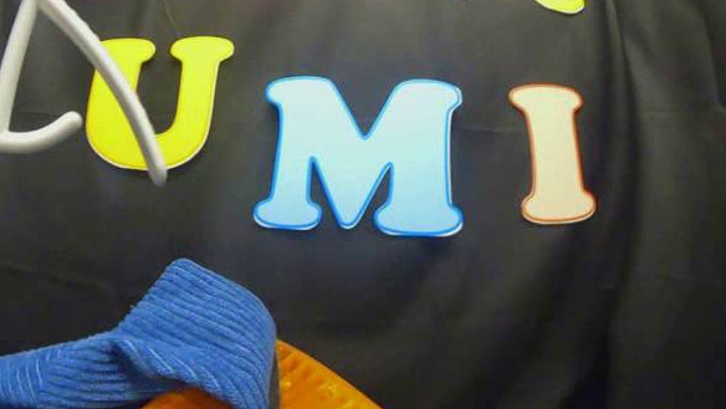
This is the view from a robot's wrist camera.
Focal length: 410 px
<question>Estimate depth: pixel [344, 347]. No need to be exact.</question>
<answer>About 0.63 meters.</answer>
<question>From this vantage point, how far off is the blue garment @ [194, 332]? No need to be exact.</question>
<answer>About 0.10 meters.</answer>
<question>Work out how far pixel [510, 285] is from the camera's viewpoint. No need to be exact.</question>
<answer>About 0.70 meters.</answer>
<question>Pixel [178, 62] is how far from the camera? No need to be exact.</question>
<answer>About 0.67 meters.</answer>
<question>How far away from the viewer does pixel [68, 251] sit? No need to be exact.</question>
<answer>About 0.57 meters.</answer>
